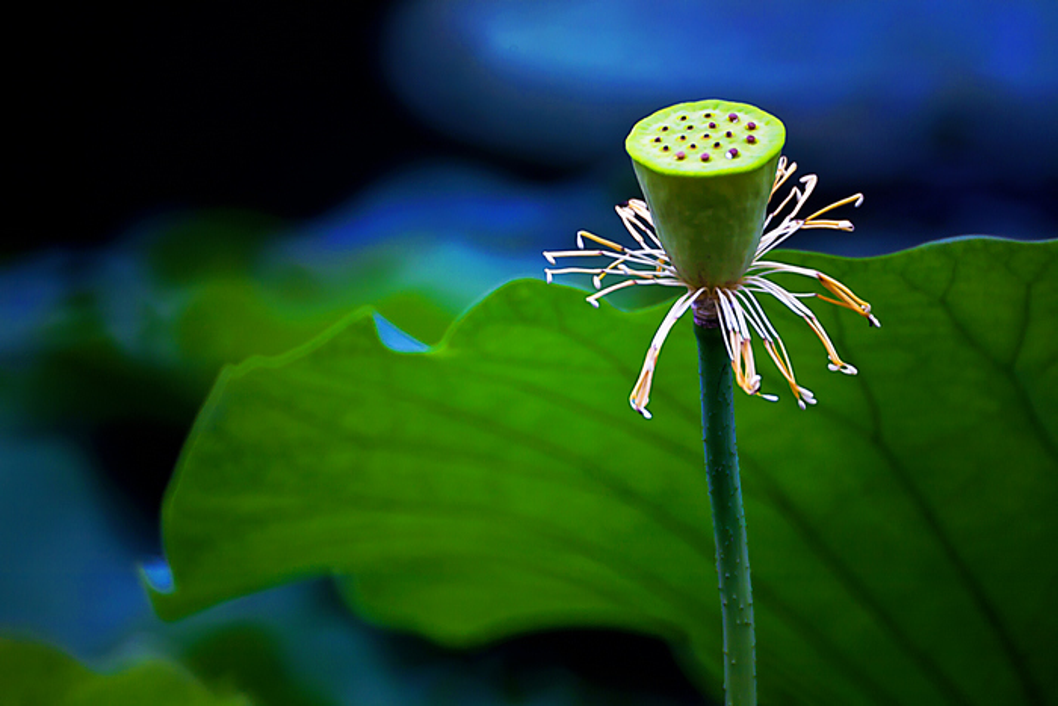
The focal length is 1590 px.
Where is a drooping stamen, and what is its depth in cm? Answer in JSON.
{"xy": [655, 351], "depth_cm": 34.8}
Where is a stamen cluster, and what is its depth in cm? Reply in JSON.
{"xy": [726, 297], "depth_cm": 35.2}
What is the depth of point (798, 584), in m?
0.521
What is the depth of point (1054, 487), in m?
0.484
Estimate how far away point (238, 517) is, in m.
0.505
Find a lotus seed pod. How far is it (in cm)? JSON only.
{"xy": [708, 183], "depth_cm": 33.0}
